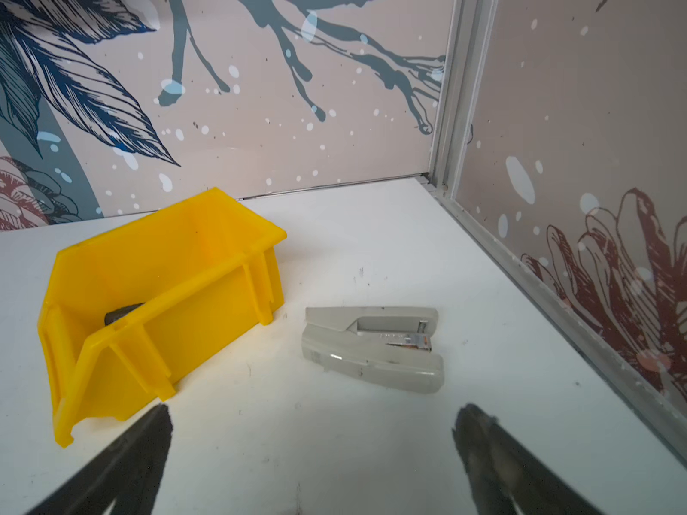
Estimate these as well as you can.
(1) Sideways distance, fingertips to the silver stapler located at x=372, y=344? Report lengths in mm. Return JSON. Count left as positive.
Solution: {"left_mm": -42}
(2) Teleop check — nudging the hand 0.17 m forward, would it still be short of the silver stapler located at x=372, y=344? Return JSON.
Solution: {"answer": false}
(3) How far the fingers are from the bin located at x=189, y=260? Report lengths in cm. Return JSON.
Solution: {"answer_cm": 24.8}
